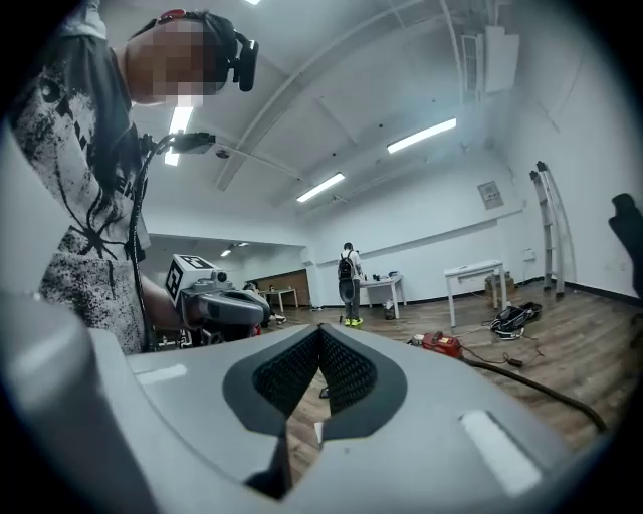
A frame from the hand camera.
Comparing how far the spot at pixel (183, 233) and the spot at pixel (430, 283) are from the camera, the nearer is the spot at pixel (183, 233).
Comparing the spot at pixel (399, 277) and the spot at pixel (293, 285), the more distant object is the spot at pixel (293, 285).
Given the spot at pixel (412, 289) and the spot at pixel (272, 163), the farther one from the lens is the spot at pixel (412, 289).
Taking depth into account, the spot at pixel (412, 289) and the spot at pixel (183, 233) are 16.1 feet apart.
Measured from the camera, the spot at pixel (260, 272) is 19.3 feet away.
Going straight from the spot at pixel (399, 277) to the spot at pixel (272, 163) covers 11.3 feet.
